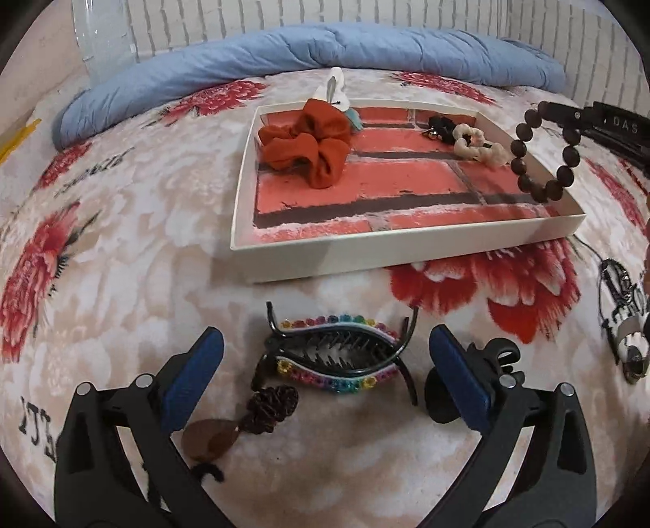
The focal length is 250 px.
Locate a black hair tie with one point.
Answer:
(443, 126)

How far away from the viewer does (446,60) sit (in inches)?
20.43

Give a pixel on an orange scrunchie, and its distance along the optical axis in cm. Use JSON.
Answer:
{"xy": [308, 142], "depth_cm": 19.0}

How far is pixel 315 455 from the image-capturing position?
9.5cm

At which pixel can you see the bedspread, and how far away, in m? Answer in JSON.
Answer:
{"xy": [122, 252], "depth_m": 0.172}

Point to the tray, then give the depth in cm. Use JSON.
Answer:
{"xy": [406, 254], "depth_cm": 14.8}

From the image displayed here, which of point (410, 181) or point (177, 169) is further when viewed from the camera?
point (177, 169)

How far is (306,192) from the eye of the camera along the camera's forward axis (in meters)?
0.203

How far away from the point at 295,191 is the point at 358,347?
137 mm

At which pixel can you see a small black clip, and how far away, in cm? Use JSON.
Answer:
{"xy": [487, 366], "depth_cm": 7.1}

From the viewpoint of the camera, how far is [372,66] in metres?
0.547

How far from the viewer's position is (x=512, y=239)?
0.155m

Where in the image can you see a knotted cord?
(243, 423)

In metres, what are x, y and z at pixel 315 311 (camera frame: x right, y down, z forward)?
(-0.005, 0.031, 0.144)

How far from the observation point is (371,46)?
0.503 metres

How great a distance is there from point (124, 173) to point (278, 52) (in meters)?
0.505

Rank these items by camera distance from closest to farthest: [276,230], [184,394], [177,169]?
[184,394]
[276,230]
[177,169]

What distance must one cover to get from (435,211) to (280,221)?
0.124 metres

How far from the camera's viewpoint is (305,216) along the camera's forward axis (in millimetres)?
186

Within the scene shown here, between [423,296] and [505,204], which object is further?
[505,204]

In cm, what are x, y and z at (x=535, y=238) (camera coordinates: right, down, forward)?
(18.3, -1.8, 16.1)

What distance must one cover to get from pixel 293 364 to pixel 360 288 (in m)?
0.064

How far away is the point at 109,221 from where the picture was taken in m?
0.200
